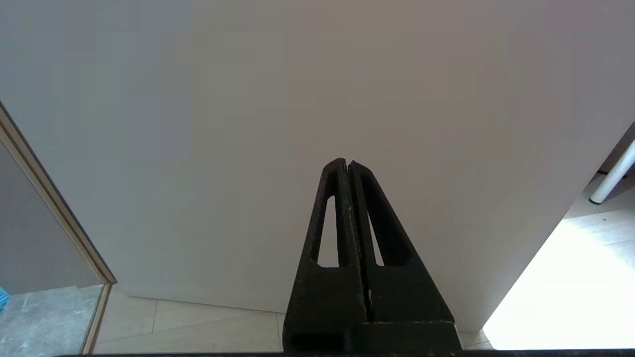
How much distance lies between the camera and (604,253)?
105.7cm

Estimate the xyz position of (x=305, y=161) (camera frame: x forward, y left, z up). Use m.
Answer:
(0.533, 0.021, 0.043)

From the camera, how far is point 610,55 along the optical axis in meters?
0.38

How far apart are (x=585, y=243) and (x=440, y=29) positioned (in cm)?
109.1

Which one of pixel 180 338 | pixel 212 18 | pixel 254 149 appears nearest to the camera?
pixel 212 18

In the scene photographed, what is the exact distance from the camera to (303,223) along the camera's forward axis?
62.8 centimetres

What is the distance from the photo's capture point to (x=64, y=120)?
20.48 inches

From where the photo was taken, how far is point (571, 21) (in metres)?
0.36

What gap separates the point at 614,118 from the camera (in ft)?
1.39

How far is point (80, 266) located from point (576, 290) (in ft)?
4.62

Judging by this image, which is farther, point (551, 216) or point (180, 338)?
point (180, 338)

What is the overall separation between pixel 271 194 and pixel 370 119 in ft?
0.75

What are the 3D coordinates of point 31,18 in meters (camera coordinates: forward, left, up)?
(0.415, 0.371, 0.220)

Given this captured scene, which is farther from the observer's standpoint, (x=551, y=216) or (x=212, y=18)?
(x=551, y=216)

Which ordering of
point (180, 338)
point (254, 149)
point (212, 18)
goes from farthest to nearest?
point (180, 338)
point (254, 149)
point (212, 18)

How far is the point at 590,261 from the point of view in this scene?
1036mm

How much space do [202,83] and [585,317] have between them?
3.758ft

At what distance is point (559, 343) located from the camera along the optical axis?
854mm

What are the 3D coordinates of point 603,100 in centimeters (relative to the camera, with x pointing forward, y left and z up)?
(41.2, -36.5, 11.3)

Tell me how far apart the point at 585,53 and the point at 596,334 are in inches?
34.13

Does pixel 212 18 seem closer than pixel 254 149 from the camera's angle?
Yes

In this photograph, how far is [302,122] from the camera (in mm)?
484

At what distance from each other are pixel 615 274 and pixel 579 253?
0.10 m
